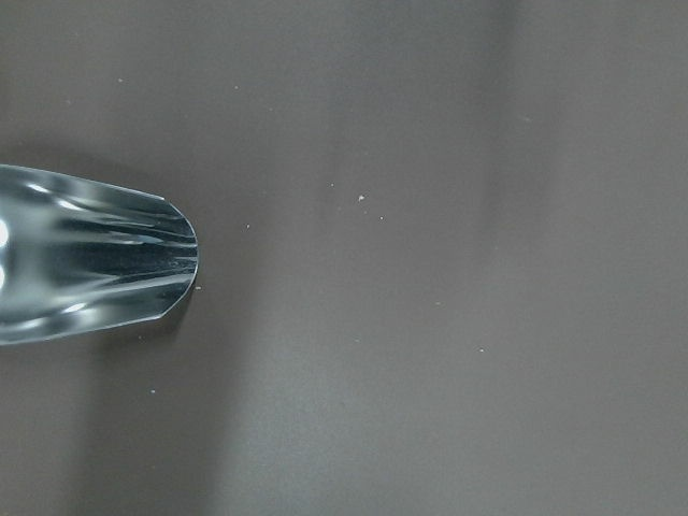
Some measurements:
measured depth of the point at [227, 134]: 0.304 m
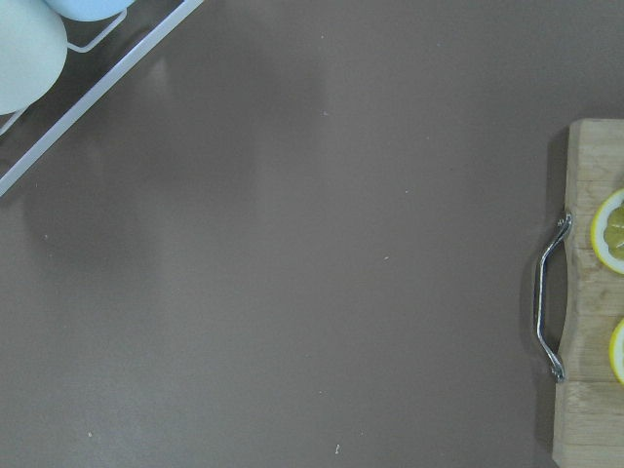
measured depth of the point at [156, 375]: 0.339 m
